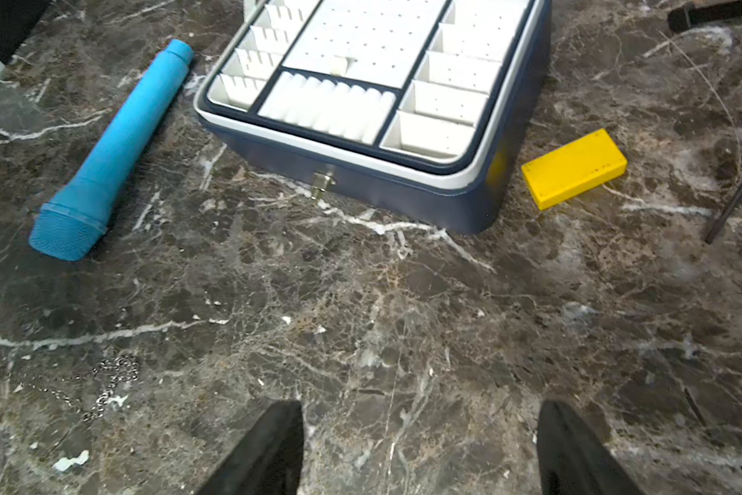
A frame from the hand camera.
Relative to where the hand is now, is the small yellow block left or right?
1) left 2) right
2
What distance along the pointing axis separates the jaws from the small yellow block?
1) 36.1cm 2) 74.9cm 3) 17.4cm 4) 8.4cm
3
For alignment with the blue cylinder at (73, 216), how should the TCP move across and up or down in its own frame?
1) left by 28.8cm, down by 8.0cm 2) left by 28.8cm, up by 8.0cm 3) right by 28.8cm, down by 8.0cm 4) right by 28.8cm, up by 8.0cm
1
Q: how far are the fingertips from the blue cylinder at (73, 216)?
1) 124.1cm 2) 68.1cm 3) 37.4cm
3
